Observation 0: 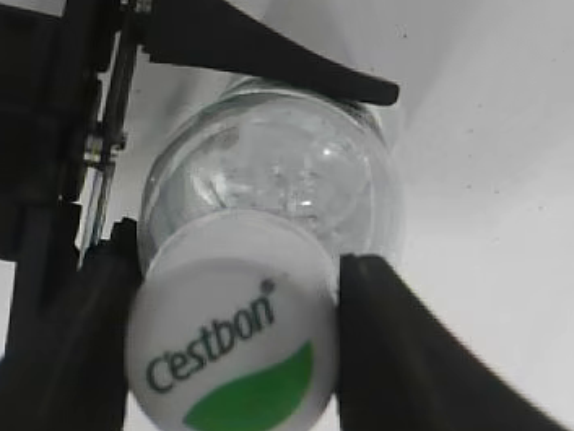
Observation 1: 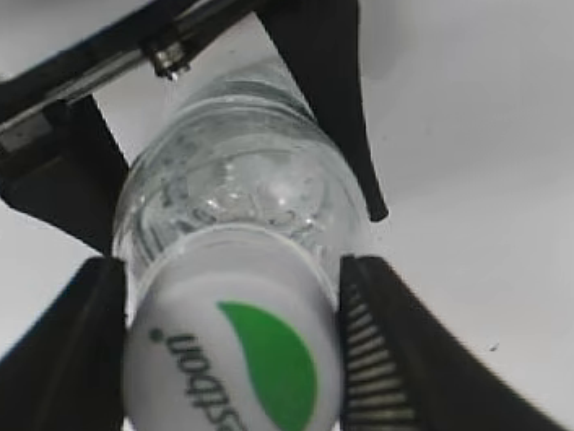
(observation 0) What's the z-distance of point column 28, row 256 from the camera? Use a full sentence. In camera coordinates, point column 28, row 256 has a depth of 199 mm.
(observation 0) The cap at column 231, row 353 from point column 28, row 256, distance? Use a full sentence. Measured point to point, the cap at column 231, row 353 and point column 28, row 256 are 100 mm apart.
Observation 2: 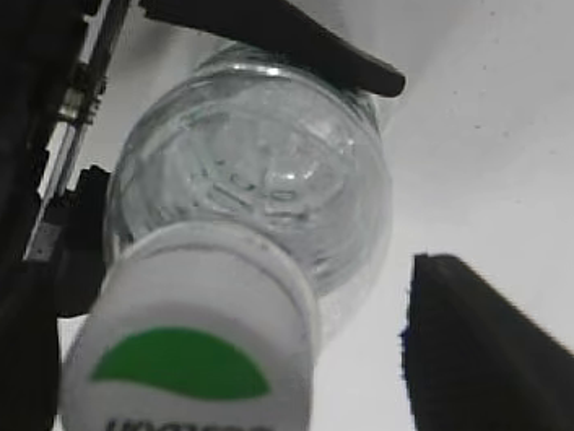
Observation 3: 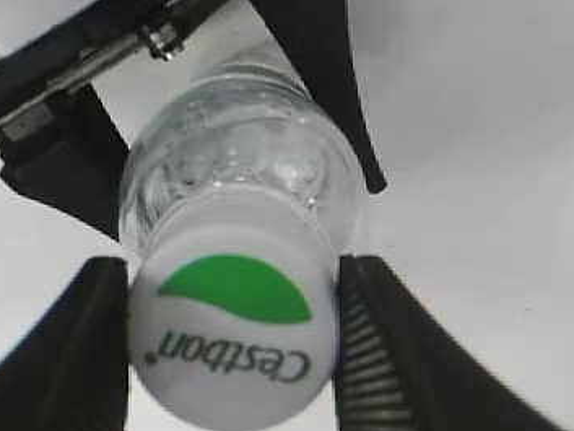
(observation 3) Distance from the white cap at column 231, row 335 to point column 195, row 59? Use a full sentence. In the real scene, point column 195, row 59 and the white cap at column 231, row 335 are separated by 186 mm, point to point.
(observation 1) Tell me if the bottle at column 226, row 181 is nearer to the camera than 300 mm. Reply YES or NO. YES
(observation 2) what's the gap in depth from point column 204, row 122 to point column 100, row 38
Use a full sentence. The front-to-back separation from point column 204, row 122 back to point column 100, row 38 is 30 mm.
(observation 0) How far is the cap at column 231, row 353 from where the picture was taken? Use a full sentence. Relative to the camera, the cap at column 231, row 353 sits at a depth of 117 mm.
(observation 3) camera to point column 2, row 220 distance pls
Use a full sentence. The scene depth at point column 2, row 220 is 294 mm.
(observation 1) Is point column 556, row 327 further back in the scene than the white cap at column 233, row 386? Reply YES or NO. YES
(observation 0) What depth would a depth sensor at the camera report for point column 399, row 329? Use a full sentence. The z-distance from the camera to point column 399, row 329 is 96 mm.
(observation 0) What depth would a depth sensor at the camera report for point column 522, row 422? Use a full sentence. From the lens, point column 522, row 422 is about 80 mm away.
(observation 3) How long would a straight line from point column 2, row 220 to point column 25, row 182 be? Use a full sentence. From point column 2, row 220 to point column 25, row 182 it is 105 mm.
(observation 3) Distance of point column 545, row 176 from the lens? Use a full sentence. Point column 545, row 176 lies at roughly 295 mm from the camera.
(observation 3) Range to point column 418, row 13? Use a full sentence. The distance between the camera and point column 418, row 13 comes out to 280 mm.
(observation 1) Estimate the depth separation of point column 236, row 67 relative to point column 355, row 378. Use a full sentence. Point column 236, row 67 is more remote from the camera than point column 355, row 378 by 168 mm.
